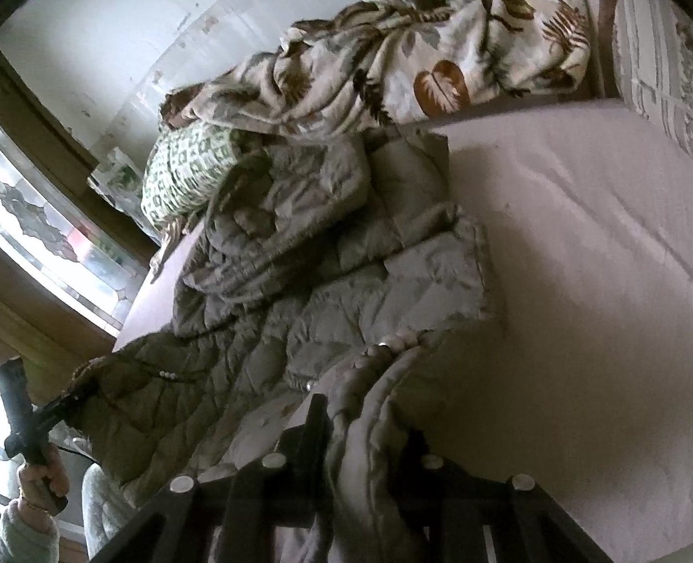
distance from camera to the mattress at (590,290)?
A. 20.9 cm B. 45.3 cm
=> A. 20.9 cm
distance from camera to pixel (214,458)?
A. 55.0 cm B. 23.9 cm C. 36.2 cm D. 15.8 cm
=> B. 23.9 cm
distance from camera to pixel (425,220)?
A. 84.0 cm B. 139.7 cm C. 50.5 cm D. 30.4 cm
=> D. 30.4 cm
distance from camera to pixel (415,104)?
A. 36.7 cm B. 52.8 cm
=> B. 52.8 cm
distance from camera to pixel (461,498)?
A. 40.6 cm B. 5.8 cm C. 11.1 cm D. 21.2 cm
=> B. 5.8 cm
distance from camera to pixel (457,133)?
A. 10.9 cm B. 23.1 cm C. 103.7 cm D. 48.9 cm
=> D. 48.9 cm
